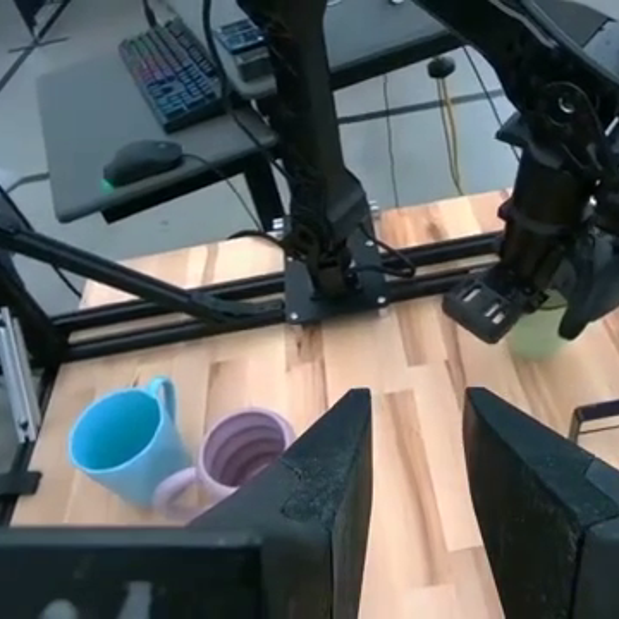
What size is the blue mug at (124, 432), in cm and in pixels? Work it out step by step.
Actual size ≈ 11.3 cm
Endpoints: (112, 392), (148, 505)
Apparent size = √((148 − 112)² + (505 − 392)²) = 119 px
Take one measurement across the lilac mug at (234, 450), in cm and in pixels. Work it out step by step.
Actual size ≈ 13.5 cm
Endpoints: (156, 509), (280, 416)
Apparent size = √((280 − 156)² + (509 − 416)²) = 155 px
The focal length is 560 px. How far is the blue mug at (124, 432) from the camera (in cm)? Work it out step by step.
Depth = focal length × actual size ÷ apparent size = 560 × 11.3 ÷ 119 = 53.2 cm
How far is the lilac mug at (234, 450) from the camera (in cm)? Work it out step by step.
Depth = focal length × actual size ÷ apparent size = 560 × 13.5 ÷ 155 = 48.8 cm
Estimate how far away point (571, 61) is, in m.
0.33
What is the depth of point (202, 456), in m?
0.46
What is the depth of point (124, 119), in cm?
99.9
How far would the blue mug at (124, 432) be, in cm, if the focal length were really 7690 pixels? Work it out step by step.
Depth = focal length × actual size ÷ apparent size = 7690 × 11.3 ÷ 119 = 730.2 cm
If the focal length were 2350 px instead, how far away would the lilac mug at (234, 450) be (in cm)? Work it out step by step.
Depth = focal length × actual size ÷ apparent size = 2350 × 13.5 ÷ 155 = 204.7 cm
